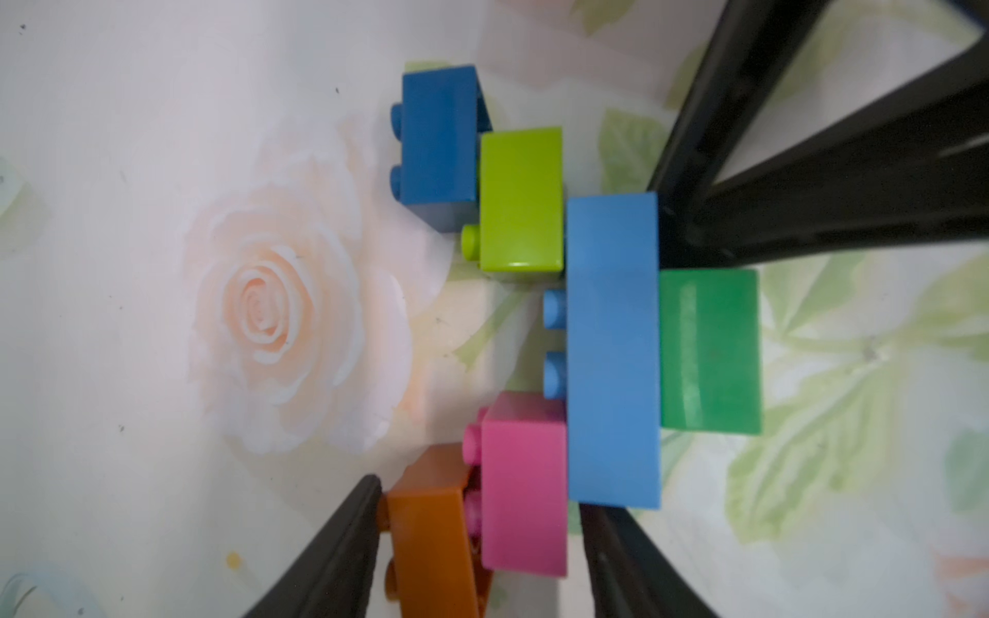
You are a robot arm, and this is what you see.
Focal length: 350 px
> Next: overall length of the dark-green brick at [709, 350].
Approx. 32 mm.
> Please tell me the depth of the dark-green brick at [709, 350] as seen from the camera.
Approx. 74 mm.
